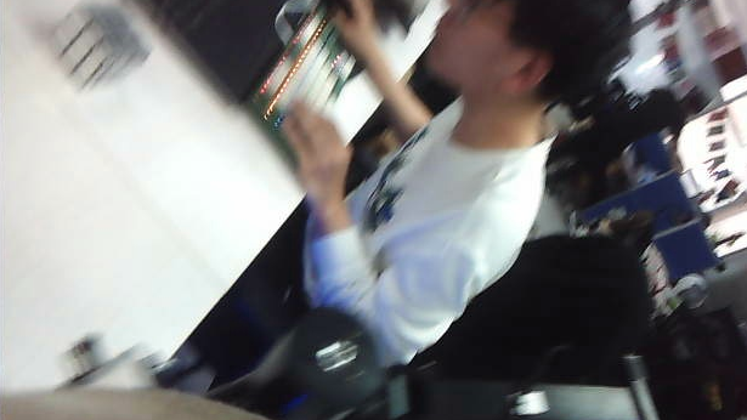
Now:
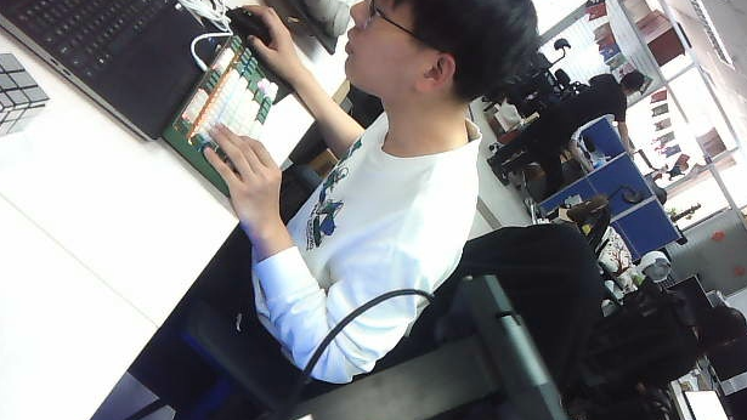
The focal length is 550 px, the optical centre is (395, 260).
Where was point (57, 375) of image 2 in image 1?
[130, 327]
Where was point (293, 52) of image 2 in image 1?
[370, 31]
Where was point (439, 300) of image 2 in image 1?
[485, 300]
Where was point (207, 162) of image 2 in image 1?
[283, 134]
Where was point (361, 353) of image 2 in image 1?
[402, 344]
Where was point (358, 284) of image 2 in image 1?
[411, 275]
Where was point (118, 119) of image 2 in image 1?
[203, 82]
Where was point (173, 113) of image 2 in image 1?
[253, 84]
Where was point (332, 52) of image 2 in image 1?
[406, 34]
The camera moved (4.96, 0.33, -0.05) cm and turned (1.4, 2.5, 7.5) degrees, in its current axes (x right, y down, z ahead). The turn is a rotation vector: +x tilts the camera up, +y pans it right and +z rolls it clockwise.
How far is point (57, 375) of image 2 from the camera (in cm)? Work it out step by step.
In image 1: (130, 327)
Lens distortion: small
With the camera's turn undone = (130, 327) rotated by (-1.4, -2.5, -7.5) degrees = (111, 379)
Shift in x = 111 − 57 = 54 px
Pixels from centre = 111 − 395 = -284 px
Depth = (focal length × move right − pixels from centre × move ahead) ÷ shift = (550 × 4.96 − (-284) × (-0.05)) ÷ 54 = (2728 − 14.2) ÷ 54 = 2713.8 ÷ 54 = 50.3 cm
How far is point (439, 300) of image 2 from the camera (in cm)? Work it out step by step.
In image 1: (485, 300)
Lens distortion: small
With the camera's turn undone = (485, 300) rotated by (-1.4, -2.5, -7.5) degrees = (466, 303)
Shift in x = 466 − 439 = 27 px
Pixels from centre = 466 − 395 = 71 px
Depth = (focal length × move right − pixels from centre × move ahead) ÷ shift = (550 × 4.96 − 71 × (-0.05)) ÷ 27 = (2728 − (-3.55)) ÷ 27 = 2731.55 ÷ 27 = 101.2 cm
